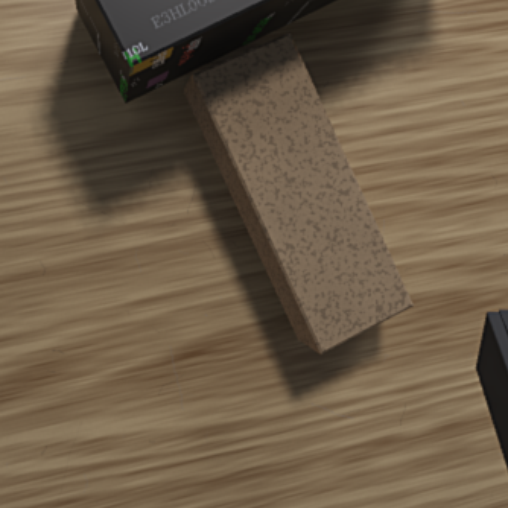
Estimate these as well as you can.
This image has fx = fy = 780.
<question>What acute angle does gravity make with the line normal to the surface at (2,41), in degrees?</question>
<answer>Approx. 0 deg.</answer>
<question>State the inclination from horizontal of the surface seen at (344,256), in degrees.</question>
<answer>Approx. 0 deg.</answer>
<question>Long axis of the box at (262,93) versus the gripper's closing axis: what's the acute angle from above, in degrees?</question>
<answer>Approx. 66 deg.</answer>
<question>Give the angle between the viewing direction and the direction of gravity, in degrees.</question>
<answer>Approx. 11 deg.</answer>
